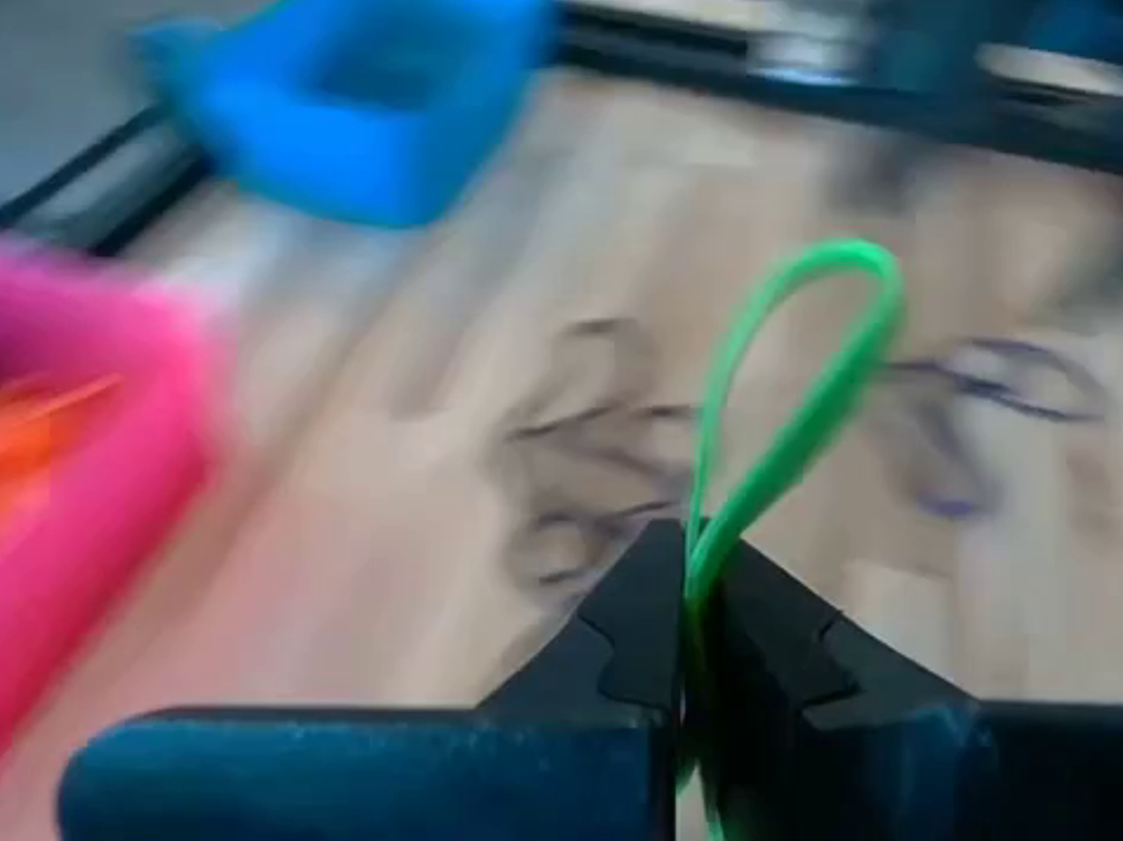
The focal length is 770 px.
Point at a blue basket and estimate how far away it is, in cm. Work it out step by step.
Pixel: (408, 67)
Edge pixels: (173, 110), (516, 110)
Apparent span = 516 - 173 = 343 px
Physical span ≈ 20.4 cm
Depth = focal length · physical span / apparent span = 770 · 20.4 / 343 = 45.8 cm
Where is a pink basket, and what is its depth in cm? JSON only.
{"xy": [5, 307], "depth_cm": 28.0}
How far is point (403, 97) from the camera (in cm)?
48.9
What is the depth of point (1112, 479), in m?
0.323
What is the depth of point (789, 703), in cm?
6.1
